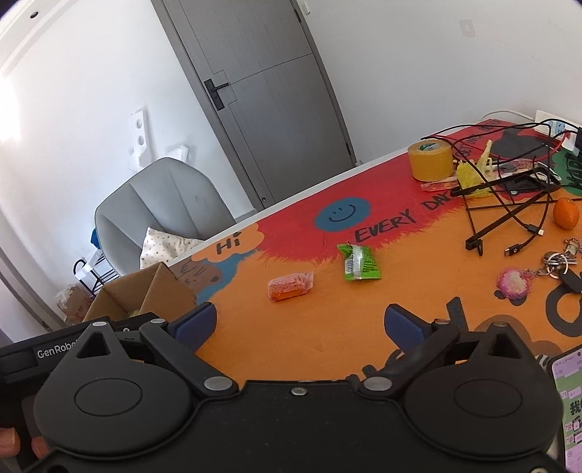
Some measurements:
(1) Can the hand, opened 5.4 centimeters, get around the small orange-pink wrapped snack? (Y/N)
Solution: Y.
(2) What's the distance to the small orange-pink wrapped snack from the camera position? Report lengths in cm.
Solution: ~33.5 centimeters.
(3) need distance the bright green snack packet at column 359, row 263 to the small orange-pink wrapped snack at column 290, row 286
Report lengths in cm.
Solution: ~8.9 centimeters.
